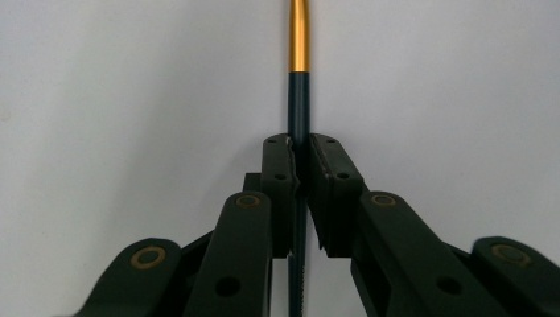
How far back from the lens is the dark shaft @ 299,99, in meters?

It's roughly 0.099 m from the lens.

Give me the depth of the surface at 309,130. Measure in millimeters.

Approximately 103 mm.

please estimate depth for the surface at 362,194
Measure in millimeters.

The surface at 362,194 sits about 74 mm away.

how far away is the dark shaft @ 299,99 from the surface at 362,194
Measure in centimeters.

approx 4.2 cm

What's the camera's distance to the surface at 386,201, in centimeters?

Roughly 7.1 cm from the viewpoint.

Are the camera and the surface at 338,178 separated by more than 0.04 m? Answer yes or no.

yes

